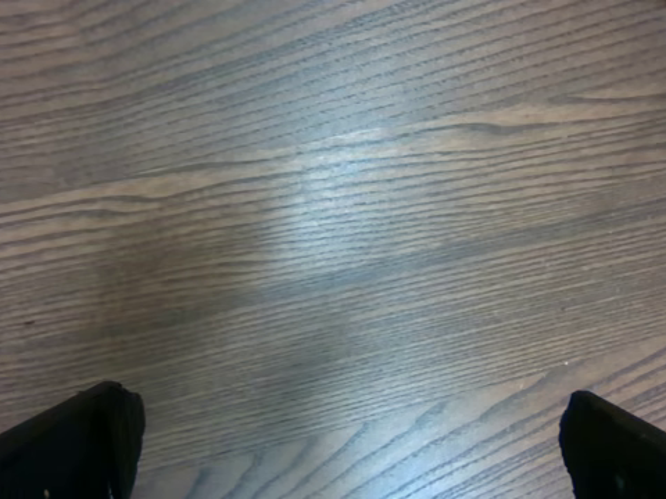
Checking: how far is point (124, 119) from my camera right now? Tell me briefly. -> Looking through the camera, point (124, 119) is about 23 centimetres away.
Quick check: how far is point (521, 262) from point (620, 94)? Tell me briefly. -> The segment joining point (521, 262) and point (620, 94) has a length of 12 centimetres.
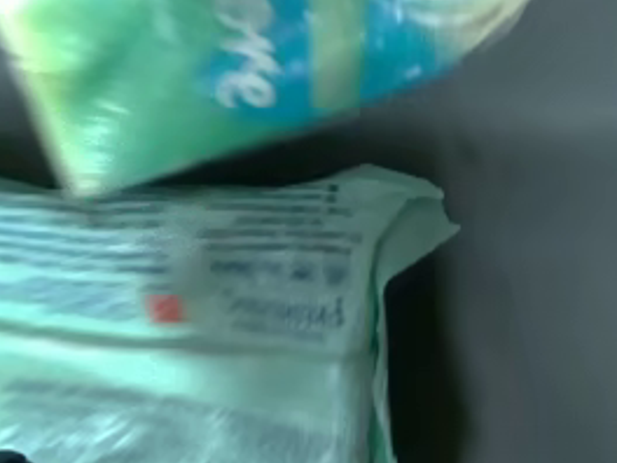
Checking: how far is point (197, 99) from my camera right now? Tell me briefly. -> Looking through the camera, point (197, 99) is about 11 centimetres away.
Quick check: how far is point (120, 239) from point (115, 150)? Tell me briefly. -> The segment joining point (120, 239) and point (115, 150) has a length of 2 centimetres.
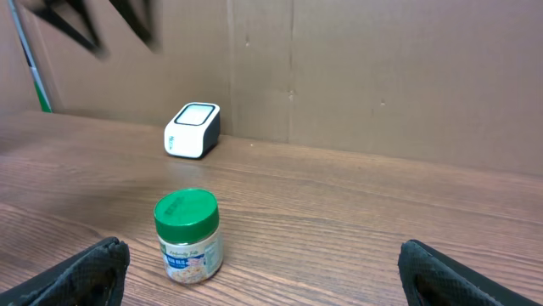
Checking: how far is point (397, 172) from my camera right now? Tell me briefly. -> Looking through the camera, point (397, 172) is about 53 centimetres away.
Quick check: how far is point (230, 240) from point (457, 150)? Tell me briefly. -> The segment joining point (230, 240) and point (457, 150) has a length of 48 centimetres.
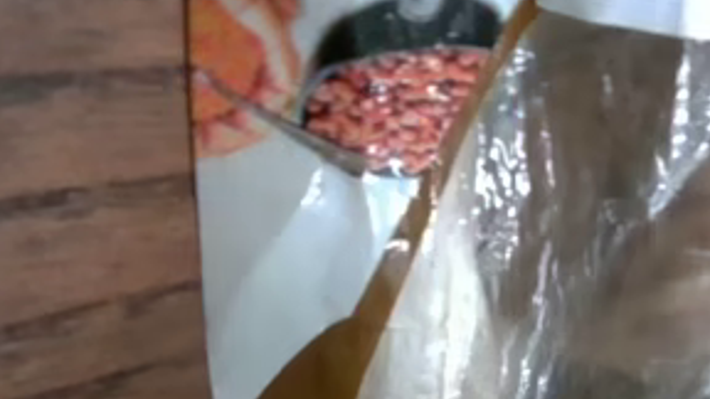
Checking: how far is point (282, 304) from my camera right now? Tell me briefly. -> Looking through the camera, point (282, 304) is about 7 centimetres away.
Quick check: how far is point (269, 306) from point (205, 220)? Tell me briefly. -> The segment joining point (269, 306) and point (205, 220) has a length of 1 centimetre.
